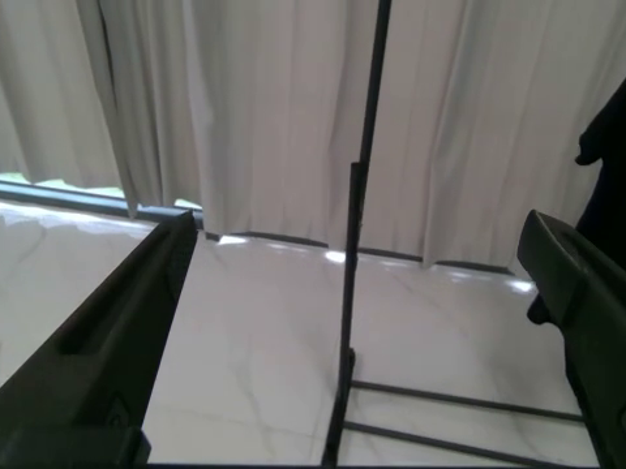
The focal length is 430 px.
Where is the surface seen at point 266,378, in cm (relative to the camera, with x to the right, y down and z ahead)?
(-14.2, 45.4, 133.0)

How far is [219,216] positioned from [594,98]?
5.039 ft

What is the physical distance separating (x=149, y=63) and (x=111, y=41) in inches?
5.87

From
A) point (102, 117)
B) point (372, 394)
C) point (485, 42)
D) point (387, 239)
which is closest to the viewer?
point (372, 394)

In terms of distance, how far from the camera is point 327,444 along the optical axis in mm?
1109

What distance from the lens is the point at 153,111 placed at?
1799mm

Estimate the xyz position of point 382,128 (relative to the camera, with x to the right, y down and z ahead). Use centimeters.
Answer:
(27.7, -41.6, 165.8)

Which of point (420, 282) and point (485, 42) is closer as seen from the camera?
point (485, 42)

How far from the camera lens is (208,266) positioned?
70.10 inches

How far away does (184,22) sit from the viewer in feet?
4.923

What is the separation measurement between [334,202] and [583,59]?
1.037m

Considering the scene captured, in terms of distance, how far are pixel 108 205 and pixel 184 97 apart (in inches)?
28.34

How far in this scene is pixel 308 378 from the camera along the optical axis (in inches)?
52.56

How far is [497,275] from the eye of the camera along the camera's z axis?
180.8cm

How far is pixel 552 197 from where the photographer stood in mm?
1661

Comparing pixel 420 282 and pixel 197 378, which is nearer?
pixel 197 378

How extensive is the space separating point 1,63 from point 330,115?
56.97 inches

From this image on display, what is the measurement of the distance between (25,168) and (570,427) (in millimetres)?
2489

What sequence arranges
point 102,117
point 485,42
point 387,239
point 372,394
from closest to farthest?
1. point 372,394
2. point 485,42
3. point 102,117
4. point 387,239

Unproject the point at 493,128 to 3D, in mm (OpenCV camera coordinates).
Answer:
(689, -404, 1585)

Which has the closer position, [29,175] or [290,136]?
[290,136]

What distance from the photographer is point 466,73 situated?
1.507 meters

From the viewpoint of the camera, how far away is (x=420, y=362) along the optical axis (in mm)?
1405
